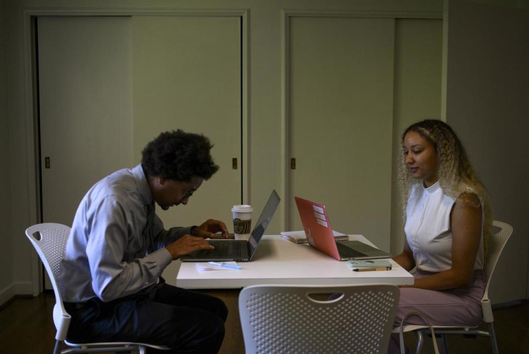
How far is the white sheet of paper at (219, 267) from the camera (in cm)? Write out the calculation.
Edge pixels: (196, 267), (240, 266)
Actual size ≈ 14.5 cm
Size in pixels = √((240 − 196)² + (267 − 266)²) = 44 px
Focal length ≈ 470 px
Distance from the camera = focal length × actual size ÷ size in pixels = 470 × 14.5 ÷ 44 = 154.9 cm
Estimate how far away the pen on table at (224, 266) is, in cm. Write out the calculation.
Edge pixels: (207, 262), (241, 267)
Actual size ≈ 11.5 cm
Size in pixels = √((241 − 207)² + (267 − 262)²) = 34 px
Distance from the camera = focal length × actual size ÷ size in pixels = 470 × 11.5 ÷ 34 = 159.0 cm
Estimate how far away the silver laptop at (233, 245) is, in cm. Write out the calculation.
Edge pixels: (183, 261), (277, 193)
Actual size ≈ 43.6 cm
Size in pixels = √((277 − 183)² + (261 − 193)²) = 116 px
Distance from the camera = focal length × actual size ÷ size in pixels = 470 × 43.6 ÷ 116 = 176.7 cm
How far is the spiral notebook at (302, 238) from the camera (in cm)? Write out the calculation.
Edge pixels: (283, 237), (348, 236)
Actual size ≈ 28.7 cm
Size in pixels = √((348 − 283)² + (237 − 236)²) = 65 px
Distance from the camera = focal length × actual size ÷ size in pixels = 470 × 28.7 ÷ 65 = 207.5 cm
